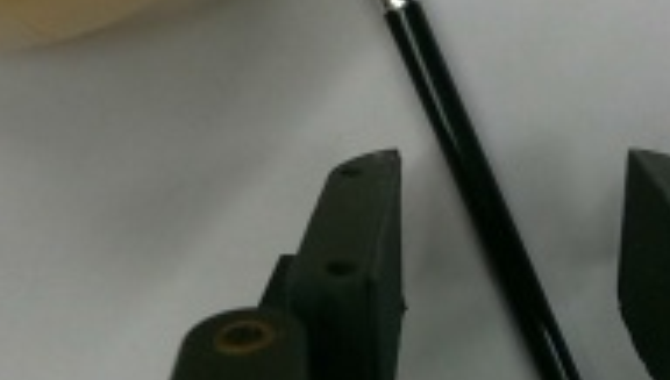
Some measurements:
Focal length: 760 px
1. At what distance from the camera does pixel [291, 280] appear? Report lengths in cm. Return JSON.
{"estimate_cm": 7.5}
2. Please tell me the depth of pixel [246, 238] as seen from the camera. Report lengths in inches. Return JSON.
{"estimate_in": 4.9}
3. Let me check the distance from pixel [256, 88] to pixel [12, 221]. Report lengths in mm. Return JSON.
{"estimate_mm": 45}
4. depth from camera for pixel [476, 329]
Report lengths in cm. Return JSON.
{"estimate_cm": 12.0}
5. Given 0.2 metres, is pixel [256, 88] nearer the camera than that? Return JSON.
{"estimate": true}
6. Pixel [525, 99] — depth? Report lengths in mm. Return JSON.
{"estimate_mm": 115}
